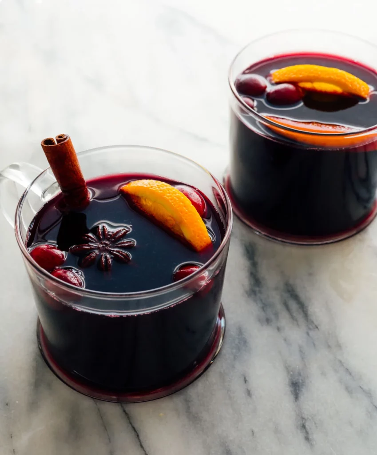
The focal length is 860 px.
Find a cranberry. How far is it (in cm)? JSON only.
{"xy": [284, 94], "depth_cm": 41.7}
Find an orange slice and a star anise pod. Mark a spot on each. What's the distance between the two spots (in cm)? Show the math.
Orange slice: at (322, 76), depth ≈ 42.0 cm
Star anise pod: at (104, 247), depth ≈ 34.5 cm
Offset across the image ≈ 12.9 cm
Depth offset = 42.0 − 34.5 = 7.5 cm
Total distance = √(offset across the image² + depth offset²) = √(12.9² + 7.5²) = 14.9 cm
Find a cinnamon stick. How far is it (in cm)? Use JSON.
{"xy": [67, 170], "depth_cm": 35.0}
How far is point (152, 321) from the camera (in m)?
0.325
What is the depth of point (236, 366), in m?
0.376
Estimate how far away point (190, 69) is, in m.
0.535
